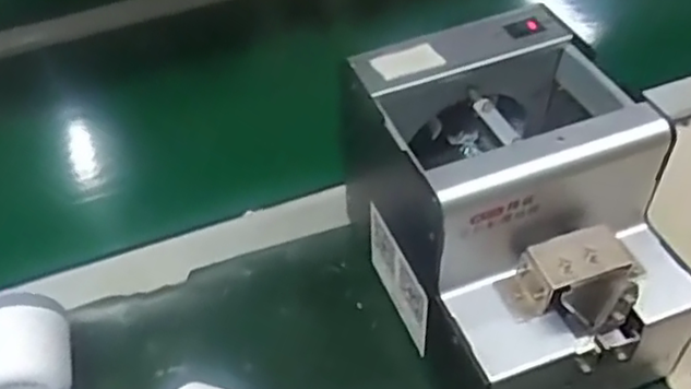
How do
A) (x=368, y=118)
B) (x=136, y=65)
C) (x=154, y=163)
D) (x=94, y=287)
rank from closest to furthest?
(x=368, y=118) → (x=94, y=287) → (x=136, y=65) → (x=154, y=163)

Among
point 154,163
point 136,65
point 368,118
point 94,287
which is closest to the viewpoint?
point 368,118

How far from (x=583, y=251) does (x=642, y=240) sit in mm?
52

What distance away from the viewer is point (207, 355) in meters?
0.433

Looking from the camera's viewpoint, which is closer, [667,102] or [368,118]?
[368,118]

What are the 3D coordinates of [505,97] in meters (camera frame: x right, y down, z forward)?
(0.090, -0.055, 0.408)

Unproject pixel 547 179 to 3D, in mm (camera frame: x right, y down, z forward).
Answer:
(93, -7, 335)

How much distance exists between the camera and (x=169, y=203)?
1.071 metres

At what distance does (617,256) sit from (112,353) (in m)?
0.290

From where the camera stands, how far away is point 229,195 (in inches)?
42.50

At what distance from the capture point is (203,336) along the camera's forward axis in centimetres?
43.9

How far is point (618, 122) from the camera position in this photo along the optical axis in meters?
0.352

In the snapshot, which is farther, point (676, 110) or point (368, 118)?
point (676, 110)

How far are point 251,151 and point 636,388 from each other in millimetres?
712

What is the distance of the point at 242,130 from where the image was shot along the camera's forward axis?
1004 mm

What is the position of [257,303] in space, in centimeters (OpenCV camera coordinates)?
(-5.7, 7.0, 45.5)

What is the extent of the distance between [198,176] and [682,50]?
0.828 meters

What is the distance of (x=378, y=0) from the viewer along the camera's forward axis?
0.830 metres

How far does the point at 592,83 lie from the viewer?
0.383 metres

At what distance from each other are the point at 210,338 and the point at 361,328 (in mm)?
95

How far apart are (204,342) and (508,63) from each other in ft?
0.796

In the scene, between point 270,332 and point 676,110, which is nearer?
point 270,332

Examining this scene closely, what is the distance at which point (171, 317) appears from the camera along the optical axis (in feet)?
1.456
